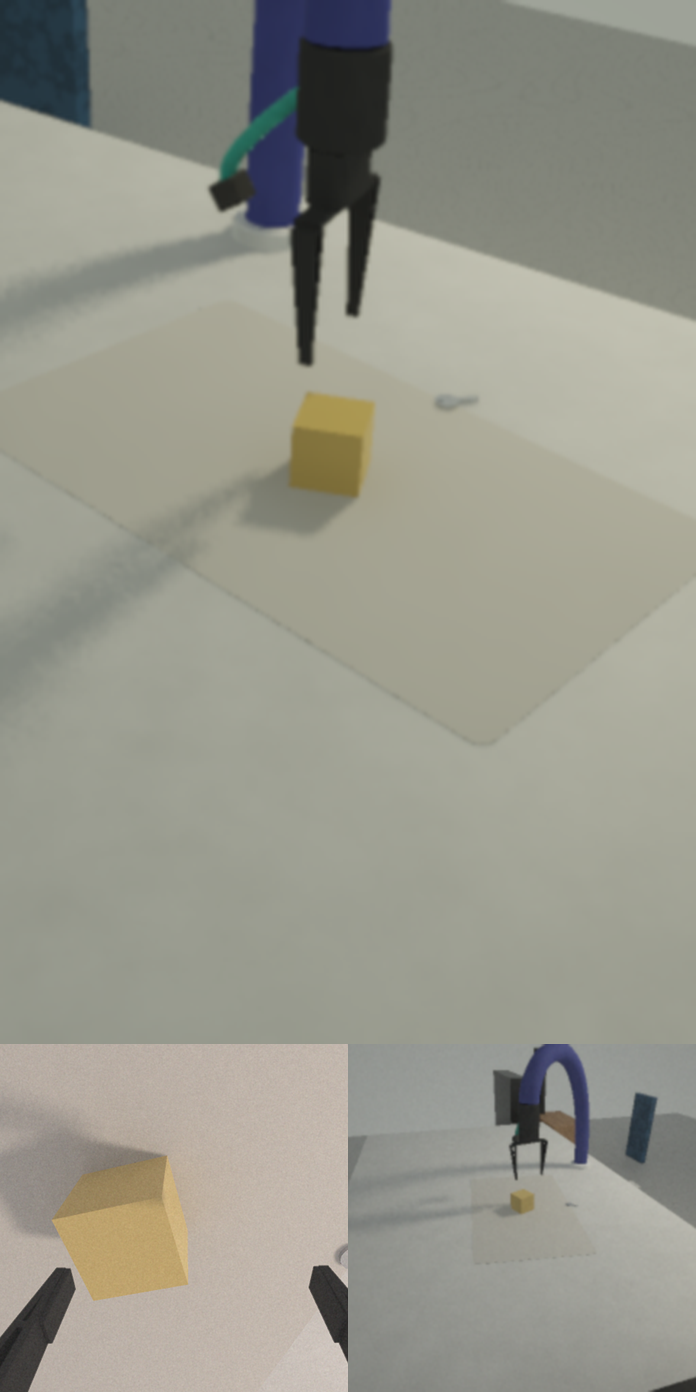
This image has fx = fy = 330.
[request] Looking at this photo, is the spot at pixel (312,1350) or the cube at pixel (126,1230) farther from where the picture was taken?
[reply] the spot at pixel (312,1350)
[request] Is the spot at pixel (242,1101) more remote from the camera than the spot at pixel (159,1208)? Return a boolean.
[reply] true
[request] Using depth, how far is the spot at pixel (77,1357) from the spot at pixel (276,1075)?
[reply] about 30.0 cm
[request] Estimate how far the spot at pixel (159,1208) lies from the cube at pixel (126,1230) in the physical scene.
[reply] about 2.3 cm
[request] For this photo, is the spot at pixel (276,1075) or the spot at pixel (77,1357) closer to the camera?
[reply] the spot at pixel (276,1075)
